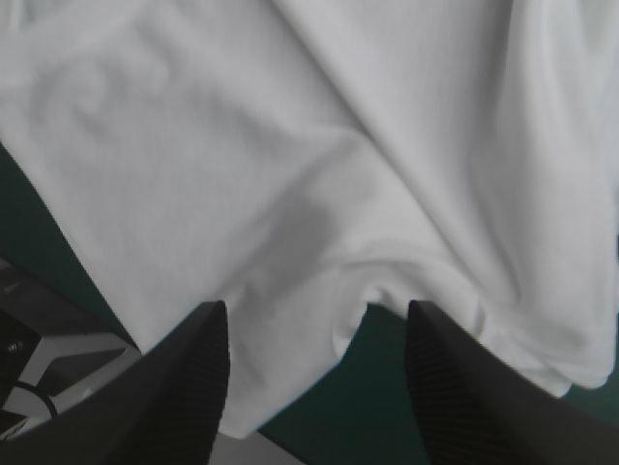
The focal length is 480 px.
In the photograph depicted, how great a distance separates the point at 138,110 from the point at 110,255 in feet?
0.247

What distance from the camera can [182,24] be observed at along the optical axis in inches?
8.96

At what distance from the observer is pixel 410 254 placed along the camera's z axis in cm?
22.3

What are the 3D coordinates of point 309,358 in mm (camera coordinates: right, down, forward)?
(1, 74, 238)

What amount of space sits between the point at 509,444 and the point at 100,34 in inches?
9.54

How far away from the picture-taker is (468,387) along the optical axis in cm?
8.0

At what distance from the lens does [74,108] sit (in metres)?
0.240

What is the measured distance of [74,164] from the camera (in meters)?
0.245

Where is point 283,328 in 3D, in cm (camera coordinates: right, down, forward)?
(-1.2, 5.9, 23.8)

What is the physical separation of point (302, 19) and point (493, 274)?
14.5 centimetres

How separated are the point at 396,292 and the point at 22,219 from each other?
0.216 meters

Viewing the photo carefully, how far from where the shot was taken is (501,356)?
22.4 cm

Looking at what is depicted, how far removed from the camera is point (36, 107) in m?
0.243

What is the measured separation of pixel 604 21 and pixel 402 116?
88 millimetres

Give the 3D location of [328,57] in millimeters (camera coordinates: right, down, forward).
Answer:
(9, -70, 219)

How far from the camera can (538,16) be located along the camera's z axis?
7.67 inches

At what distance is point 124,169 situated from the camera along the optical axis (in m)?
0.242

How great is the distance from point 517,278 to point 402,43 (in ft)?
0.384
